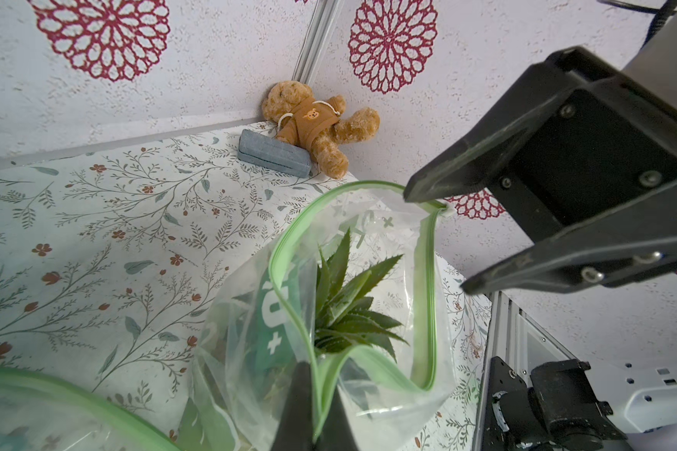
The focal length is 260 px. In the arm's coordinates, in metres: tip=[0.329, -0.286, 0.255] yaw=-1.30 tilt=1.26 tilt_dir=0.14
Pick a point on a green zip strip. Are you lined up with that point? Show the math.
Green zip strip: at (56, 389)
Spot straight below the gripper: (224, 450)
Gap right in the image ≈ -0.162 m
Gap up in the image ≈ 0.034 m
Image right, in the arm's axes = (cos(yaw), sin(yaw)) = (cos(-1.30), sin(-1.30)) = (0.267, -0.964)
Image up, in the arm's axes = (-sin(yaw), cos(yaw)) = (0.964, 0.267)
Move = gap right * image right + gap up * image up = -0.162 * (0.267, -0.964) + 0.034 * (0.964, 0.267) = (-0.010, 0.165) m
Goal = tip + move = (0.329, -0.286) + (-0.010, 0.165) = (0.319, -0.121) m
Length of the move = sqrt((-0.010)^2 + 0.165^2) = 0.165 m
Lined up (within 0.02 m)? 0.165 >= 0.02, so no
